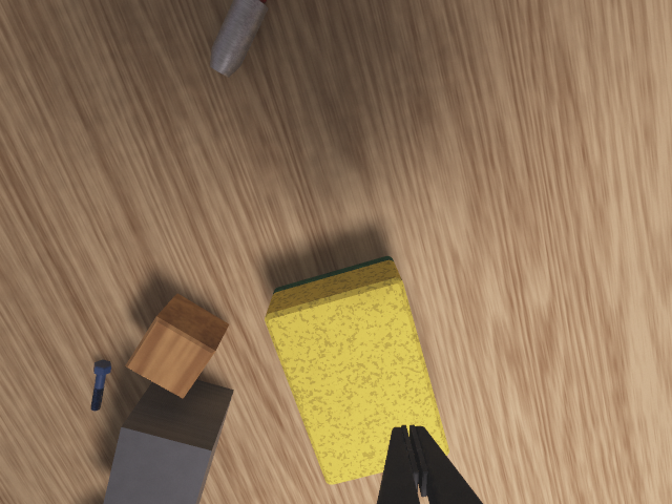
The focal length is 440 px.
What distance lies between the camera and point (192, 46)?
0.641 feet

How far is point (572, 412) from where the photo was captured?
0.821 ft

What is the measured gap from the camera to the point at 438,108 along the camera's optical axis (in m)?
0.20

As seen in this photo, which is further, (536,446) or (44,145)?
(536,446)

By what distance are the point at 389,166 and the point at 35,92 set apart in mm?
164

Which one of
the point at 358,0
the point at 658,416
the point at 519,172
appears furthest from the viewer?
the point at 658,416

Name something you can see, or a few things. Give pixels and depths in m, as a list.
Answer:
- block (177,345): 0.202 m
- plug (236,35): 0.182 m
- bolt (100,382): 0.236 m
- sponge (353,364): 0.201 m

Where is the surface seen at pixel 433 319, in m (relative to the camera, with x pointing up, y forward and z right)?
(-0.036, 0.233, 0.051)

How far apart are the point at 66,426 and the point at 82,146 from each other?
0.16 m

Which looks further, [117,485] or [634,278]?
[634,278]

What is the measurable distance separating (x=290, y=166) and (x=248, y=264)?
0.176 ft

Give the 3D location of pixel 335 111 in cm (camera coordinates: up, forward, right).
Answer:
(6.4, 20.4, 0.0)

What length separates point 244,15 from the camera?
0.590ft

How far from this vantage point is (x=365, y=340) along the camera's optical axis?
19.7 cm

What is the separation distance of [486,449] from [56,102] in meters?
0.29

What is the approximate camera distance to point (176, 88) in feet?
0.66

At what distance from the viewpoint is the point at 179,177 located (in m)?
0.21

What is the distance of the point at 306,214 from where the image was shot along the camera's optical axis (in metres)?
0.22
